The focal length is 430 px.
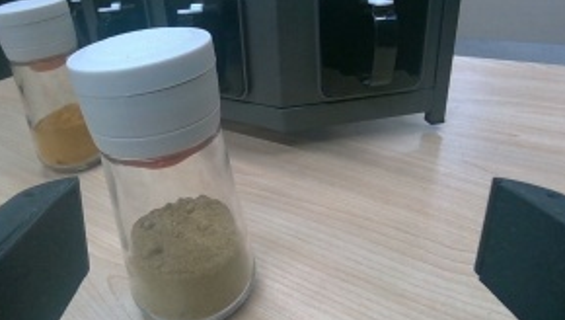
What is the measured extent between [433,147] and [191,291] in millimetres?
258

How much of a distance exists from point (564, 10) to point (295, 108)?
4.705 ft

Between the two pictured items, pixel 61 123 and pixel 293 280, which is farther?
pixel 61 123

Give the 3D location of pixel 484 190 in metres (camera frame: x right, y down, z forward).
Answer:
(0.145, 0.022, 0.322)

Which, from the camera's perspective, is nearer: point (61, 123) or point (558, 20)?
point (61, 123)

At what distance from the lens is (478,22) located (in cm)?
159.1

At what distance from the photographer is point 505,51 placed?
1.451 metres

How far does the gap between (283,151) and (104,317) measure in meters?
0.216

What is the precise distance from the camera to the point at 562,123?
15.68 inches

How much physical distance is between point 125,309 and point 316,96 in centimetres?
21.7

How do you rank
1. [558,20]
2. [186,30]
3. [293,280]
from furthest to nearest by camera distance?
1. [558,20]
2. [293,280]
3. [186,30]

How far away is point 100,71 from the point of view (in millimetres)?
154

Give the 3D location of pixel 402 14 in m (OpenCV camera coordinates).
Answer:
(0.090, -0.110, 0.333)

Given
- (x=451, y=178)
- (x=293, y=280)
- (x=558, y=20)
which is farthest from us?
(x=558, y=20)

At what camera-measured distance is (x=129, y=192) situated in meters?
0.185

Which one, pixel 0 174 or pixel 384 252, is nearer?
pixel 384 252

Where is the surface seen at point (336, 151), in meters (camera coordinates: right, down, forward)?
(0.047, -0.008, 0.390)

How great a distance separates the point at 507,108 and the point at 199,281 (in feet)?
1.192

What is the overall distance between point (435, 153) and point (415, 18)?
112mm

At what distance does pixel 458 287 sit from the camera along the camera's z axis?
9.55 inches

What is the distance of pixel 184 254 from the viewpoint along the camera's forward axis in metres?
0.199

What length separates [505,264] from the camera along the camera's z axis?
9.2cm

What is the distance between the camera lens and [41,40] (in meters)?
0.324
